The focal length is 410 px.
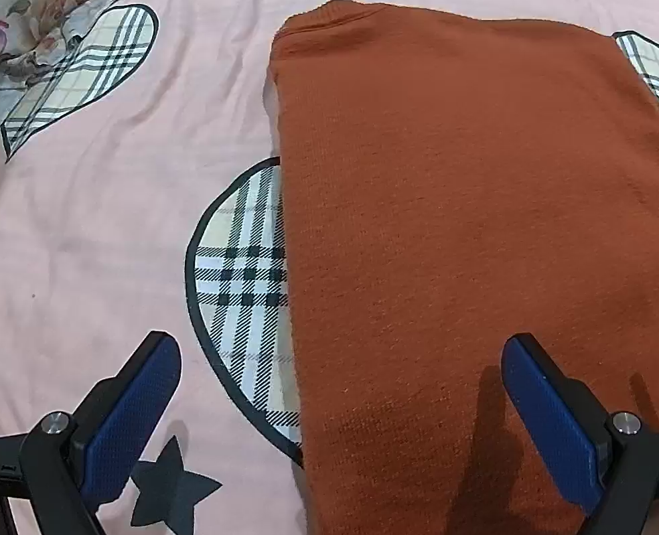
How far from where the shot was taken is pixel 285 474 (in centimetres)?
15.0

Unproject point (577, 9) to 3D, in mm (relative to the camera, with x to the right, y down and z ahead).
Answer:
(225, -226, 268)

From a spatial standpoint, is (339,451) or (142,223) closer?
(339,451)

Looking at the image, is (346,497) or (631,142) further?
(631,142)

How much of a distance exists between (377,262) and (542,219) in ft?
0.248

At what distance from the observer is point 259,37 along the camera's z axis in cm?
28.0

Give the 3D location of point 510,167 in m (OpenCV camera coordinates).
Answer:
(0.085, -0.045, 0.177)

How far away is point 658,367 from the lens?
0.128 meters

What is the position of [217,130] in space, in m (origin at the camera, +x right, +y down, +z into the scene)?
(-0.071, -0.085, 0.243)

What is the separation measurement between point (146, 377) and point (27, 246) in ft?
0.624

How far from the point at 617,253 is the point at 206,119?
9.72 inches

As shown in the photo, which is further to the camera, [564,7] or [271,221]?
[564,7]

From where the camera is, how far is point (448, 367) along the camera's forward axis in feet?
0.451

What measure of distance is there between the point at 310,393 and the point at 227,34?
0.280m

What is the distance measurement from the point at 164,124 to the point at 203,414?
18.9cm

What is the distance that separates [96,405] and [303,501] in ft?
0.322

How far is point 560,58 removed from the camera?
0.687ft

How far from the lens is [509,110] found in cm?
19.5

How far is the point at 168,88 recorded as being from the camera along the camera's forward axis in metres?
0.266

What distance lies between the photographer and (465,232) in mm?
162

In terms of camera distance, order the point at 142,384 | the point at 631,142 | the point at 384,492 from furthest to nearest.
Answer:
the point at 631,142, the point at 384,492, the point at 142,384

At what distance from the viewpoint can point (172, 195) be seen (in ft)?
0.730

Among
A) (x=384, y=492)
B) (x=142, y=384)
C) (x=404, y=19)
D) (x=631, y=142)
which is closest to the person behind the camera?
(x=142, y=384)
